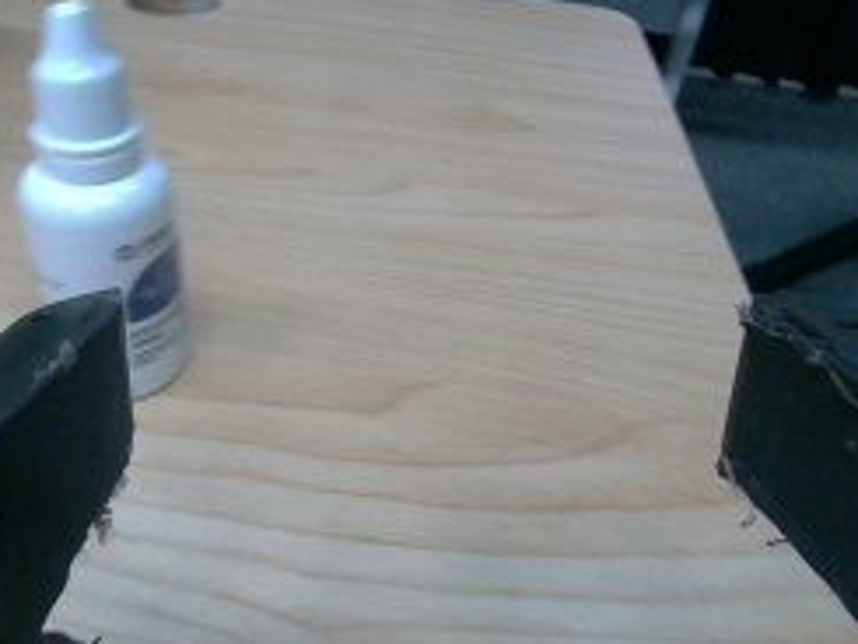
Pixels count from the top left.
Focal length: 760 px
1. Which side edge, left or right, would the ribbed white cap located at (89, 124) leave the frame through if it took the longest horizontal path out?
right
2. Is there more horizontal room between the ribbed white cap located at (89, 124) and the left edge of the photo than between it and the right edge?
no
3. To look directly at the white bottle located at (92, 194), should a person facing the camera head-on turn right or left?
right
4. Pushing the white bottle located at (92, 194) leftward: does that bring it nearer the image centre?
no
